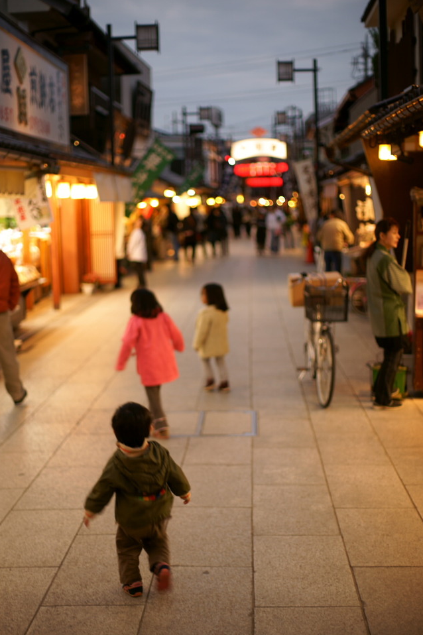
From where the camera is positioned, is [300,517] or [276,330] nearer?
[300,517]

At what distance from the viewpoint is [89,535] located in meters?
5.55

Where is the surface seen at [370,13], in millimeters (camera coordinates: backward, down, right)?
(-15176, -6013, 3140)

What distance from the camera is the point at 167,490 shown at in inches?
184

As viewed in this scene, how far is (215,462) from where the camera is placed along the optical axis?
715 centimetres

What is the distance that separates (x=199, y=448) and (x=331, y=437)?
138 centimetres

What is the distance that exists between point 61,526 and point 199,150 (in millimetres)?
43892

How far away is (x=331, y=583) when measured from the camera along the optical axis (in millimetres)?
4738

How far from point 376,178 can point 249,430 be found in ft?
11.3

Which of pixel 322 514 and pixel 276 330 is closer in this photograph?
pixel 322 514

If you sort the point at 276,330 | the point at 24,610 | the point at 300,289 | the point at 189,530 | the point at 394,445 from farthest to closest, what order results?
1. the point at 276,330
2. the point at 300,289
3. the point at 394,445
4. the point at 189,530
5. the point at 24,610

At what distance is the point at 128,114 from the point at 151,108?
12.0 ft

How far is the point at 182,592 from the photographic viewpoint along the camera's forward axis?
15.3 feet

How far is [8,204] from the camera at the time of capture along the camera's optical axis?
12637 mm

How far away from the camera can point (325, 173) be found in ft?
61.9

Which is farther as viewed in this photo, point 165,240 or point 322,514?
point 165,240

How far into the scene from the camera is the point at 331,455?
725cm

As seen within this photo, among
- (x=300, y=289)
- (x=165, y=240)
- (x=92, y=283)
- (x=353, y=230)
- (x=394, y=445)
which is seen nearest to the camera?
(x=394, y=445)

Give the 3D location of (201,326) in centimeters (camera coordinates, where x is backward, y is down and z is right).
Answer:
(-957, 11, -13)

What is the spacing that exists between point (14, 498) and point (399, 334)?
4470mm

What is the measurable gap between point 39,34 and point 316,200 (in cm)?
1118

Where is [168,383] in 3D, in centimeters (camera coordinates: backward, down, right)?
(-1054, 91, -59)

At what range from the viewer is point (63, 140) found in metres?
16.0
